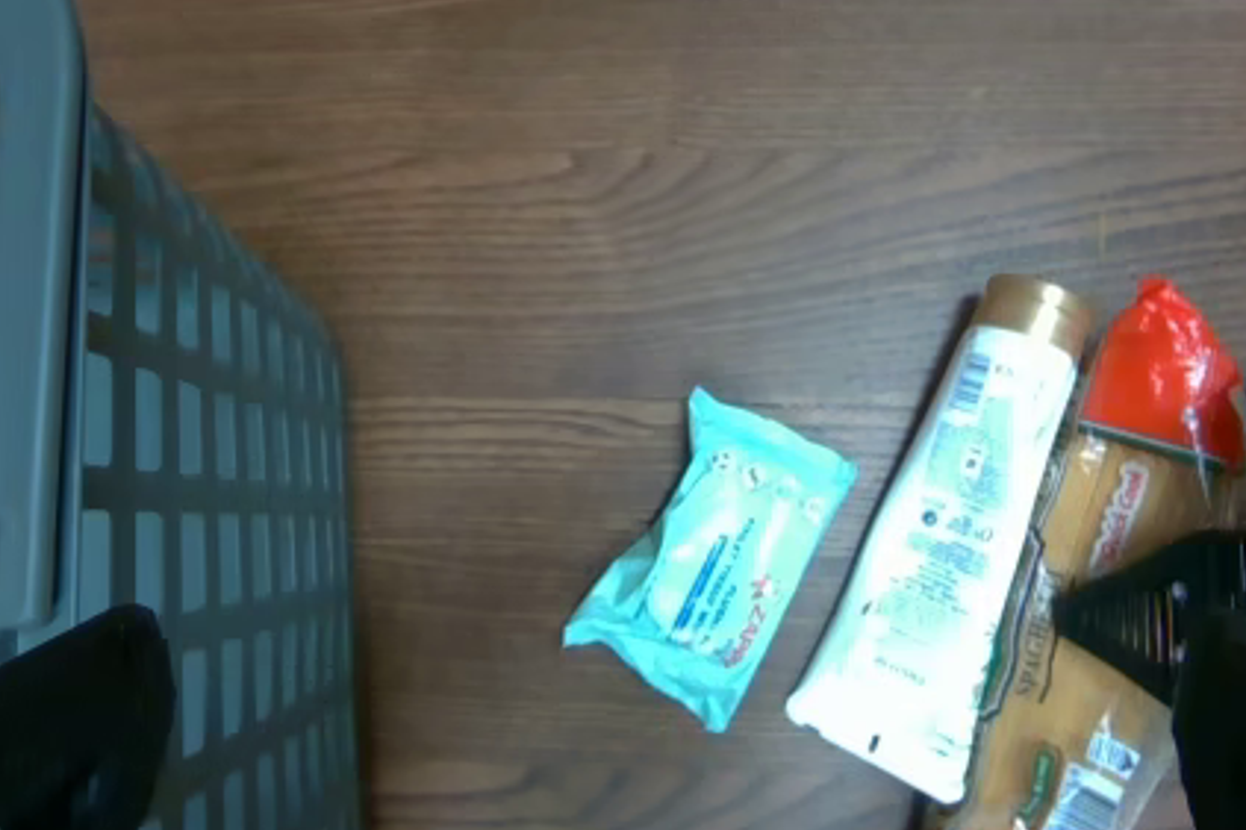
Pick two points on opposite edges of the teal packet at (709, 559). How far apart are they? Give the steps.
True span ~ 12.2 cm
Opposite edges: (645, 678), (782, 428)
Span in pixels = sqrt((782 - 645)**2 + (678 - 428)**2) = 285 px
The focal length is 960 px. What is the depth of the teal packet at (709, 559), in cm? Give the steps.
Distance from the camera = focal length * true span / span in pixels = 960 * 12.2 / 285 = 41.1 cm
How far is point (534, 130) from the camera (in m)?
0.480
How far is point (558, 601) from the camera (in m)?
0.433
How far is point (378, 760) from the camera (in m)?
0.425
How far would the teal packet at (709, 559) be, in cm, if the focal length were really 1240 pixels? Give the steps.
Distance from the camera = focal length * true span / span in pixels = 1240 * 12.2 / 285 = 53.1 cm
